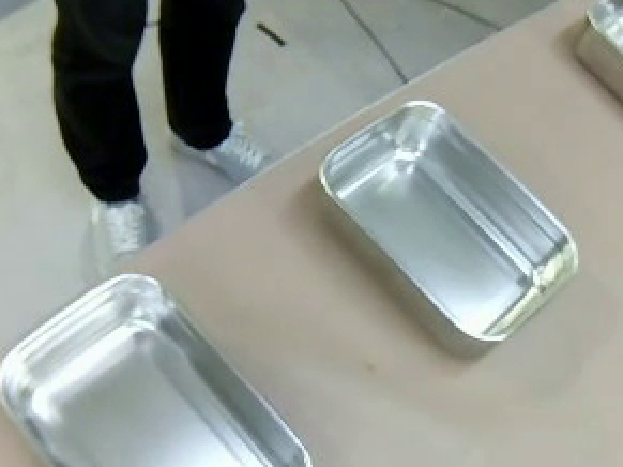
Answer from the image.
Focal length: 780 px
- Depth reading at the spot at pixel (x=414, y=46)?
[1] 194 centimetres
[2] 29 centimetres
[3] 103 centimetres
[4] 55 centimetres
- [1] 194 centimetres
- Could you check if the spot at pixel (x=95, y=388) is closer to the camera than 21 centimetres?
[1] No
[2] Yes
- [1] No
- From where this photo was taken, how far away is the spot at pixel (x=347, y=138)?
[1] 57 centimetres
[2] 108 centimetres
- [1] 57 centimetres
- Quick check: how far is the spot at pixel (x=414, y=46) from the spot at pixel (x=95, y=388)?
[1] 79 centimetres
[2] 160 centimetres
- [2] 160 centimetres
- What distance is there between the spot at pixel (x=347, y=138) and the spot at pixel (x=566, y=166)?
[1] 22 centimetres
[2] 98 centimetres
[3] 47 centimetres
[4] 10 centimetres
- [1] 22 centimetres
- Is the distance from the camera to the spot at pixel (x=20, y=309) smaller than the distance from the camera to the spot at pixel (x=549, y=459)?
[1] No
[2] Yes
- [1] No
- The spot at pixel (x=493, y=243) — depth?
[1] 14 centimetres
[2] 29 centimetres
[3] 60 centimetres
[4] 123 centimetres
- [3] 60 centimetres
